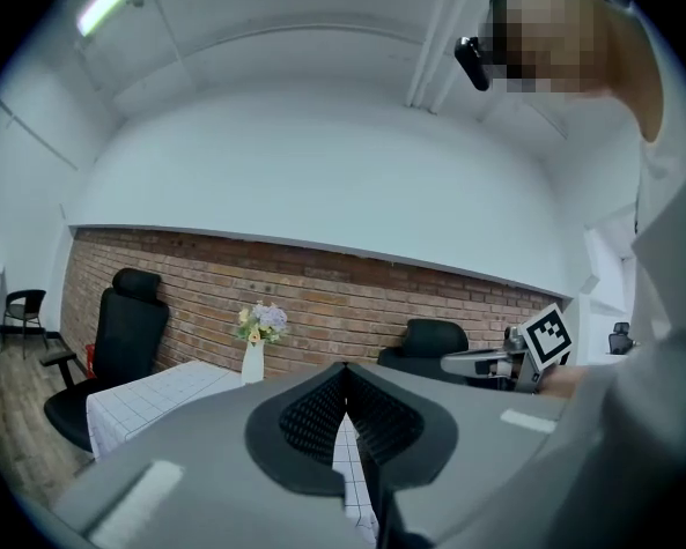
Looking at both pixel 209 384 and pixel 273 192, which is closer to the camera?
pixel 209 384

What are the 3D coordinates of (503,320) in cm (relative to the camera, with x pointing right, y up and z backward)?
(105.9, -30.3, -88.7)

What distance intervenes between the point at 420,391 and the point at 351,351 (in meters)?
0.79

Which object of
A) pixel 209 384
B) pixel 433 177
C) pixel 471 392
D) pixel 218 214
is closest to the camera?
pixel 471 392

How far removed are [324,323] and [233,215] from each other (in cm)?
68.0

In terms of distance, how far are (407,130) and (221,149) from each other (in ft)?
4.02

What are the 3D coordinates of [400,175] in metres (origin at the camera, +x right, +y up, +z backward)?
(0.318, 0.551, -0.863)

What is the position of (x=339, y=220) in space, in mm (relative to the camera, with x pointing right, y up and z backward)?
(-16, 247, -772)

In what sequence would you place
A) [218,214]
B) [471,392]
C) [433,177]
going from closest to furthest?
[471,392]
[218,214]
[433,177]

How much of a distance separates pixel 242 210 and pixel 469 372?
3.178 feet

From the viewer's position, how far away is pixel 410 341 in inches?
27.11

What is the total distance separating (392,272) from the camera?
886 mm

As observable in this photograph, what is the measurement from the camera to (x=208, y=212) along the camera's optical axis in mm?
731

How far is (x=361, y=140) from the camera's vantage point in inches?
35.29

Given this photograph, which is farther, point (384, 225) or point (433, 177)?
point (433, 177)

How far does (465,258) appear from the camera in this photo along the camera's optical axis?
794 millimetres

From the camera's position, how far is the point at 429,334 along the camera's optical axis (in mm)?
701

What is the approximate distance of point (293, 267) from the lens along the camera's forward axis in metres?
0.85

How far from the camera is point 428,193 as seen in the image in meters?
0.85

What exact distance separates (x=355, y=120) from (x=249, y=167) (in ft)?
2.44

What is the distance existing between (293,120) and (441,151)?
1.00 meters

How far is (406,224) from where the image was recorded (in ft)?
2.62
